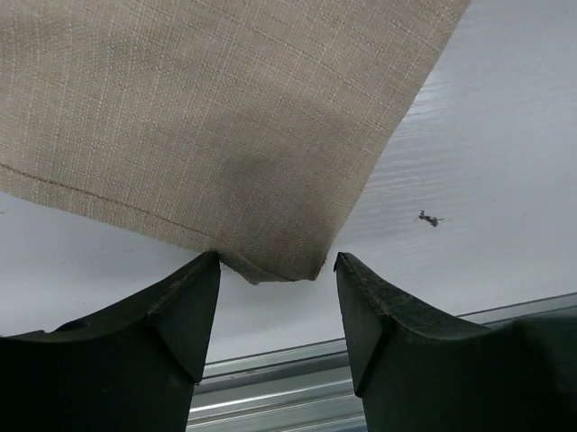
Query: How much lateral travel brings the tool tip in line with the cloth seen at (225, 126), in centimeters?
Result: 1.7 cm to the left
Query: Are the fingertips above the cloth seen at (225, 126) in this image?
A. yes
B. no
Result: B. no
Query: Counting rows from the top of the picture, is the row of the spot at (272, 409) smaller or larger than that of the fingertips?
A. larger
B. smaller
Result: A. larger
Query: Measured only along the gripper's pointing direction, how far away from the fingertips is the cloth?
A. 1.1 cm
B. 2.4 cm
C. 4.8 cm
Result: B. 2.4 cm
